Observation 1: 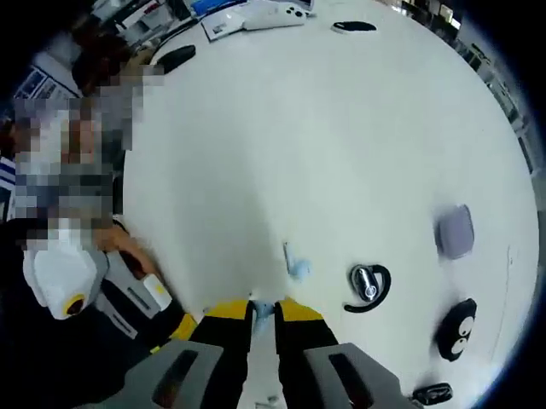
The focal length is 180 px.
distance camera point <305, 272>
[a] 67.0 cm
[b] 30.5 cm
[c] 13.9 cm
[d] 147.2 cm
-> c
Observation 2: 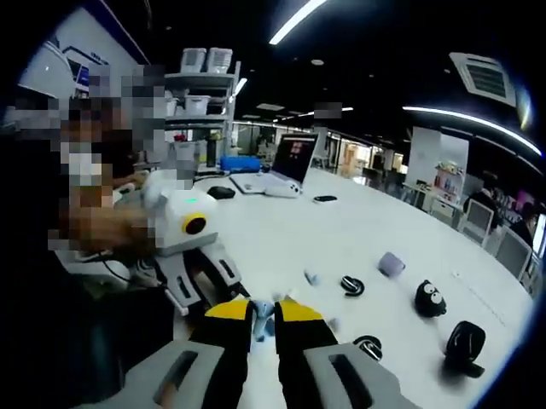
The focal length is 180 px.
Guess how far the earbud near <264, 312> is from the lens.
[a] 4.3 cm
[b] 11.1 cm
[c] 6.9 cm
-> b
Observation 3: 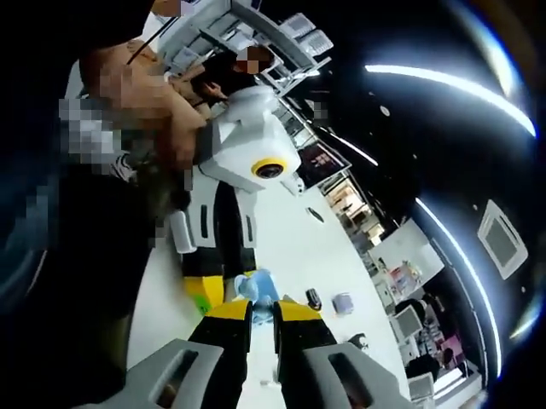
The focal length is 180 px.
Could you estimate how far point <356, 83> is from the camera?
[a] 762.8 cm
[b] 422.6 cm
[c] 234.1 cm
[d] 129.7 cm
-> c
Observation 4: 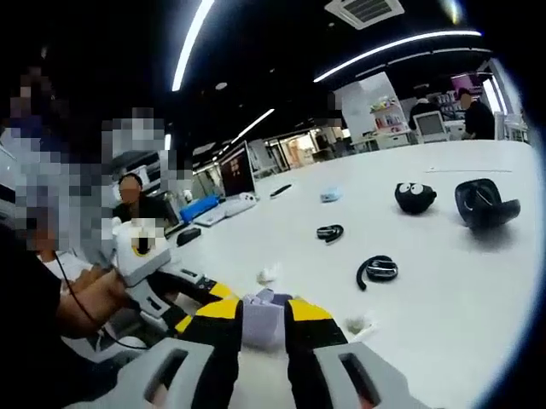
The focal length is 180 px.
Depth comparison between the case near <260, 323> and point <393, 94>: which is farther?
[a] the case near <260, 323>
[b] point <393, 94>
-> b
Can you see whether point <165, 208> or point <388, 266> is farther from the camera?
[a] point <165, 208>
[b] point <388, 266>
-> a
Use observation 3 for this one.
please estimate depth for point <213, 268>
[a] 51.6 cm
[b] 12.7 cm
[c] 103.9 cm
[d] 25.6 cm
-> b
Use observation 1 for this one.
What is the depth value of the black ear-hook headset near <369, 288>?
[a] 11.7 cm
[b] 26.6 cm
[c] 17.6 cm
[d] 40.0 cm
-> a
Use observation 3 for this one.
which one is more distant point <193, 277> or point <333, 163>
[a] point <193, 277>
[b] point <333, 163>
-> b
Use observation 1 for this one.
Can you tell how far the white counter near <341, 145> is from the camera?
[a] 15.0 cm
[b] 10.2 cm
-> a
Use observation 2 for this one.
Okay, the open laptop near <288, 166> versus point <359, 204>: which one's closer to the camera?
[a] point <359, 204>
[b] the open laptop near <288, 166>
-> a
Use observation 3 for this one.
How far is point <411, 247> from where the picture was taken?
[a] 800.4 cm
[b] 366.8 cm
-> b
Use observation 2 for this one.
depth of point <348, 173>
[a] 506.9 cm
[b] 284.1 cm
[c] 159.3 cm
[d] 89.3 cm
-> a
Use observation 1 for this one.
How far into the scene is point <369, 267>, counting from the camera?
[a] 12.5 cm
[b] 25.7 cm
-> a
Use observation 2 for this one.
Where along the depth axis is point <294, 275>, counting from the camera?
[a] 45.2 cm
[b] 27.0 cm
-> b
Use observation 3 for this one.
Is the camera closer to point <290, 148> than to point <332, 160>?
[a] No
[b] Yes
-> b
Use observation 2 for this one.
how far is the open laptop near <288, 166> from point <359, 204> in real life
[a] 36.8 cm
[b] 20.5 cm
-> a
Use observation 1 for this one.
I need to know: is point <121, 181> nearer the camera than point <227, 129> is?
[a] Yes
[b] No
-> b
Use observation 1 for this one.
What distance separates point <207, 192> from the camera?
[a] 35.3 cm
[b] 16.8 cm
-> b
